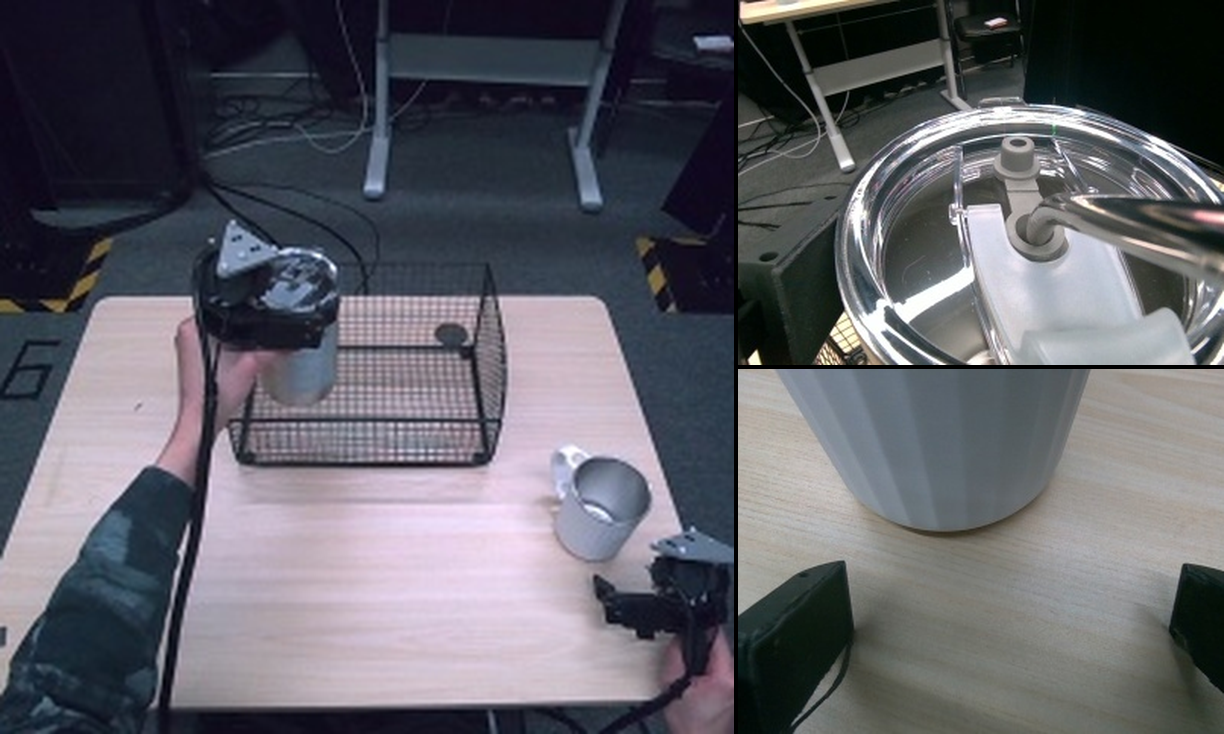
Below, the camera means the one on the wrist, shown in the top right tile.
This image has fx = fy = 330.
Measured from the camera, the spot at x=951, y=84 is 201.4 cm away.
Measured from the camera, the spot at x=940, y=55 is 195.5 cm away.
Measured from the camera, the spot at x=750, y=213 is 146.8 cm away.
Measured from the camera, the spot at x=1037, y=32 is 145.4 cm away.
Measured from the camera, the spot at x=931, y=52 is 191.5 cm away.
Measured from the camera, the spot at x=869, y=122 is 202.1 cm away.
